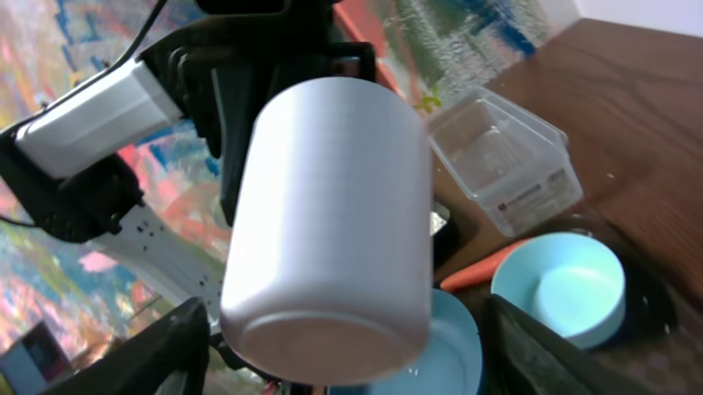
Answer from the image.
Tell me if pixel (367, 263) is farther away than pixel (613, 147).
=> No
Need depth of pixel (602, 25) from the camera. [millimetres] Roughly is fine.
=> Approximately 708 mm
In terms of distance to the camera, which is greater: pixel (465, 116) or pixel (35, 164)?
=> Pixel (465, 116)
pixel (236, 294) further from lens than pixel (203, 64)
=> No
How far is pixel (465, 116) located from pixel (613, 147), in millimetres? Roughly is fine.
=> Approximately 277 mm
